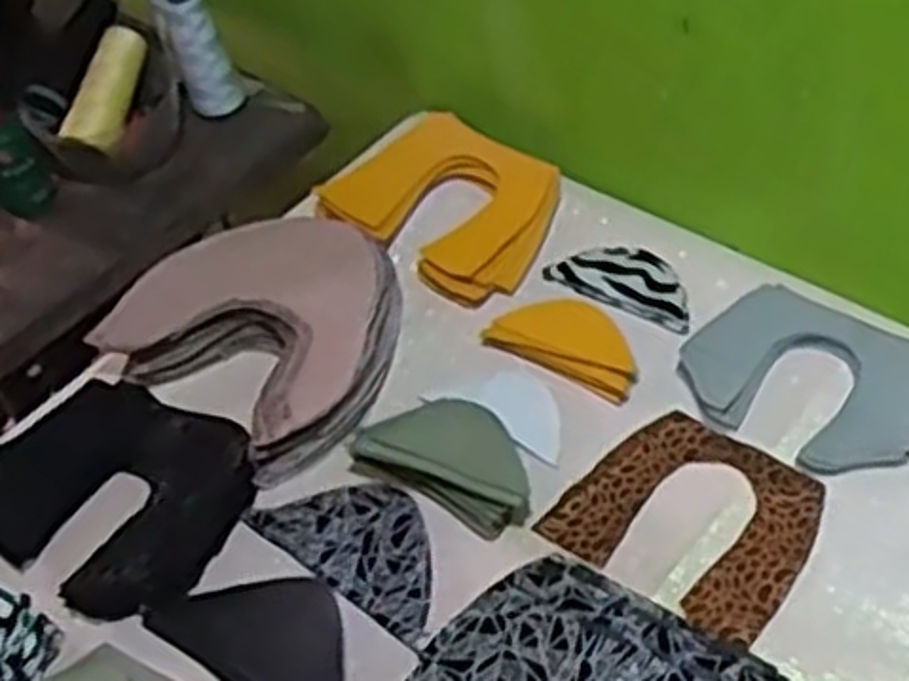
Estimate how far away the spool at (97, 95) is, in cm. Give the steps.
Endpoints: (136, 30), (84, 147)
Physical size ≈ 10.5 cm
Size in pixels = √((136 − 84)² + (147 − 30)²) = 128 px
Focal length ≈ 1230 px
Depth = focal length × physical size / size in pixels = 1230 × 10.5 / 128 = 100.9 cm
